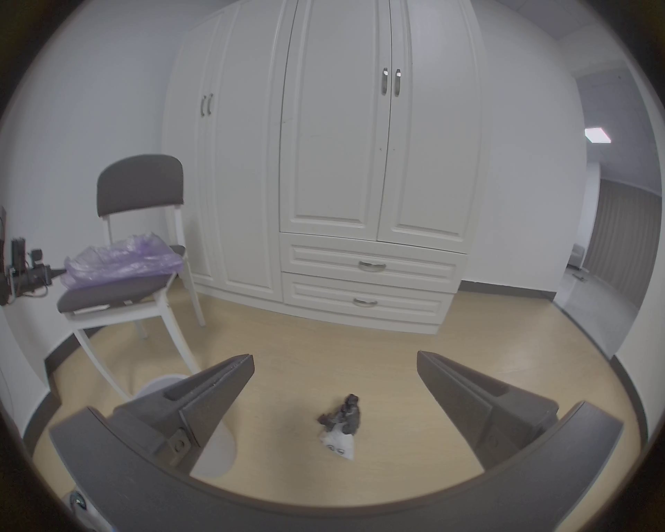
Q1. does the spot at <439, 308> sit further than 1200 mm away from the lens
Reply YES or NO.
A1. NO

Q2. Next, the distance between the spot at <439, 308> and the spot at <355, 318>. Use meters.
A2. Approximately 0.400 m

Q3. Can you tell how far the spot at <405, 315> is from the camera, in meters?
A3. Approximately 0.789 m

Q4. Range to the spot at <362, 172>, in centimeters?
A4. Approximately 59.3 cm

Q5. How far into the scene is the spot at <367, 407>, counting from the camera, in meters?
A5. Approximately 0.497 m

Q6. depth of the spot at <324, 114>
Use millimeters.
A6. Approximately 525 mm

